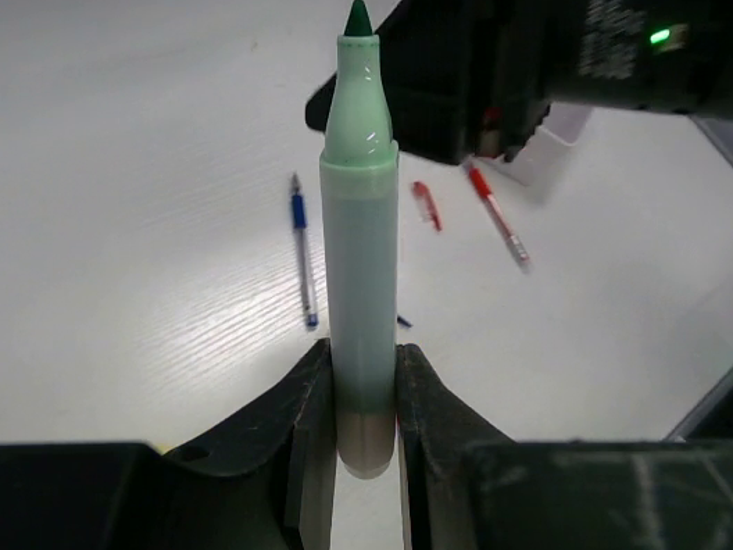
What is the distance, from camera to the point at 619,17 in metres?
0.170

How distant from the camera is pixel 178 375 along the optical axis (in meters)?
0.373

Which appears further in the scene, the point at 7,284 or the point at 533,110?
the point at 7,284

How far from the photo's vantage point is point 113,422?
13.76 inches

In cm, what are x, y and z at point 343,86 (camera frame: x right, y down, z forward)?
(-0.4, -3.1, 9.1)

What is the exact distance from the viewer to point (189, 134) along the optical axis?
457 millimetres

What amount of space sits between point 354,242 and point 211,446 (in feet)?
0.141

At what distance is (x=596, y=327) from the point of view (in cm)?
48.4

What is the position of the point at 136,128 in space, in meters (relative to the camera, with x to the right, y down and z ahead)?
(-0.184, -0.117, 0.446)

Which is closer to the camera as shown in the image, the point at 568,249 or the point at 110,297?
the point at 110,297

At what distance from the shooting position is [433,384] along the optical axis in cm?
10.7

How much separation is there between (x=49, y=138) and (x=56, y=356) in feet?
0.569

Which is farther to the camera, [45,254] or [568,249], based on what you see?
[568,249]

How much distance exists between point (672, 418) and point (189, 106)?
0.500 m

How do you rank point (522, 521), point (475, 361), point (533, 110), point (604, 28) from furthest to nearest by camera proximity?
point (475, 361) → point (533, 110) → point (604, 28) → point (522, 521)

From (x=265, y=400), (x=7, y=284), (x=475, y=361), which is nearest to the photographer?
(x=265, y=400)

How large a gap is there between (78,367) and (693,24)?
0.374 metres

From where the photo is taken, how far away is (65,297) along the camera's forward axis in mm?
375

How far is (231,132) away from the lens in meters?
0.468

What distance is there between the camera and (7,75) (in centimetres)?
43.5

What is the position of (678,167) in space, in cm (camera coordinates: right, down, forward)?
(36.0, -12.4, 61.3)

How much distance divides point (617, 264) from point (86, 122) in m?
0.486

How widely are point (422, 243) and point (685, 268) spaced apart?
29.1cm
